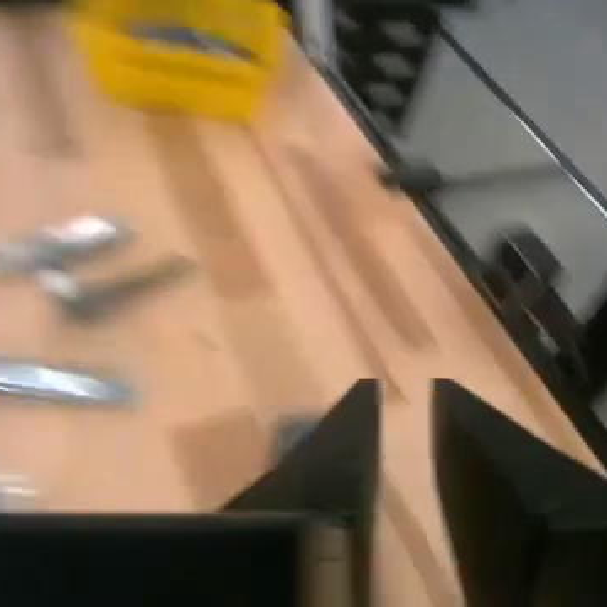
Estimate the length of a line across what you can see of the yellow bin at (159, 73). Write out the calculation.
Physical span ≈ 14.1 cm
Edge pixels: (88, 60), (280, 60)
Apparent span = 280 - 88 = 192 px
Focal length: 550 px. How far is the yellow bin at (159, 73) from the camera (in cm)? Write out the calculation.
Depth = focal length · physical span / apparent span = 550 · 14.1 / 192 = 40.4 cm
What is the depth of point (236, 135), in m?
0.442
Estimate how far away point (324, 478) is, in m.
0.065
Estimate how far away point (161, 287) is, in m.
0.336
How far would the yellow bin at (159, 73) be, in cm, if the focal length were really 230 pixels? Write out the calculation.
Depth = focal length · physical span / apparent span = 230 · 14.1 / 192 = 16.9 cm
